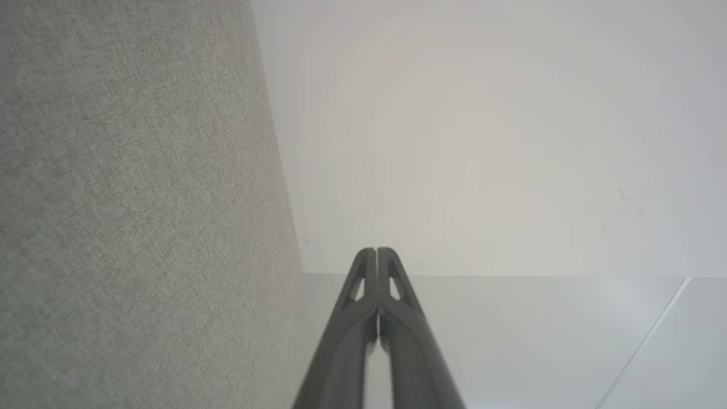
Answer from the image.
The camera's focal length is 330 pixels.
From the viewpoint of this photo, pixel (187, 316) is twenty-one centimetres away.
Pixel (474, 197) has a depth from the camera of sixty-three centimetres.
The depth of pixel (298, 105) is fifty-eight centimetres.
The range from the camera to pixel (214, 246) is twenty-four centimetres.
Along the camera's viewing axis, pixel (30, 32) is twelve centimetres out.
The vector from pixel (606, 182) to pixel (298, 105) has a length of fifty-seven centimetres.
Between pixel (453, 298) and pixel (606, 182), the one that lies farther from the camera is pixel (453, 298).
